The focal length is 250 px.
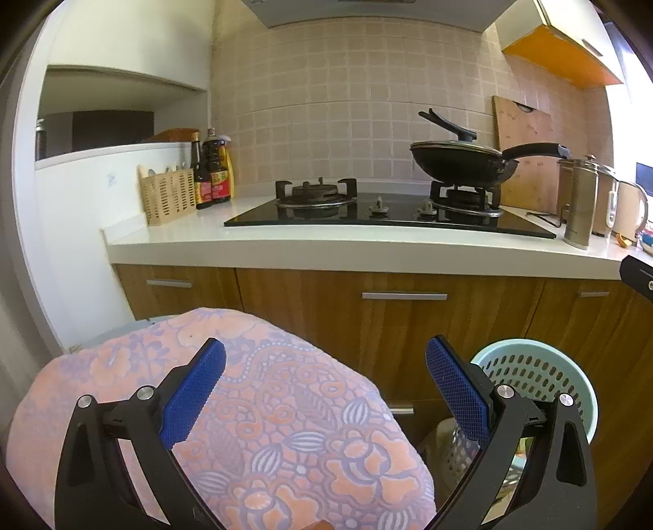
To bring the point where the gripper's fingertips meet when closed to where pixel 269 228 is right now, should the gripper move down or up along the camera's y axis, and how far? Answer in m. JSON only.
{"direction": "up", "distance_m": 0.110}

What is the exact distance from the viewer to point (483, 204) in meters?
0.517

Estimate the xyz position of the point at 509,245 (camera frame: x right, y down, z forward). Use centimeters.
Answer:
(30.2, -4.1, 33.3)

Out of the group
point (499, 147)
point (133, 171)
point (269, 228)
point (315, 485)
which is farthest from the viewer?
point (499, 147)

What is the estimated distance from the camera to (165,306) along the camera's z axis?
19.77 inches

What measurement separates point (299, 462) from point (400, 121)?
0.961m

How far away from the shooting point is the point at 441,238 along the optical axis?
0.361 metres

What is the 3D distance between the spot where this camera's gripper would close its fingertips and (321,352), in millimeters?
184

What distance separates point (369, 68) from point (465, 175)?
576 mm

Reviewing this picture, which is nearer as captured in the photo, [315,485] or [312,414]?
[315,485]

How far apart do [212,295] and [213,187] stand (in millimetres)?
493

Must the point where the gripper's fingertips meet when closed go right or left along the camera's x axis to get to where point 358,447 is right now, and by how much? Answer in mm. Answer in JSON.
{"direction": "right", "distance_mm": 29}

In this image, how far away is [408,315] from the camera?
16.40 inches

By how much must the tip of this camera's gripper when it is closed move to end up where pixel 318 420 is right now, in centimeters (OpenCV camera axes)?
(-0.8, 11.1, 8.0)

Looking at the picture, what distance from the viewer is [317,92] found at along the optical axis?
0.755m

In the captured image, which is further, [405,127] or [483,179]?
[405,127]

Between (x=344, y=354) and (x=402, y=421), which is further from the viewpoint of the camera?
(x=402, y=421)

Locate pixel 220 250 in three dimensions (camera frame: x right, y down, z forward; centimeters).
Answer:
(-18.1, -3.4, 40.2)

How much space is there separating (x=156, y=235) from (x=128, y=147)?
31.2 cm

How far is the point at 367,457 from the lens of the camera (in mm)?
172

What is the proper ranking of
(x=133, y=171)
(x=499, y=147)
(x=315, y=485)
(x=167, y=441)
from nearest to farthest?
(x=167, y=441), (x=315, y=485), (x=133, y=171), (x=499, y=147)

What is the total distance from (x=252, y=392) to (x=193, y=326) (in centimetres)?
16.5

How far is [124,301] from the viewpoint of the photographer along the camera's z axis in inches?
20.42

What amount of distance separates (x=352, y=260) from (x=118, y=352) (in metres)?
0.397

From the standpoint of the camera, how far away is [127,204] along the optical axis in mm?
512

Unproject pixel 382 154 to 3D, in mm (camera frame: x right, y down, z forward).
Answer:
(200, -419, 822)

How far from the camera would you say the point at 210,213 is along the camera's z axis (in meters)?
0.647
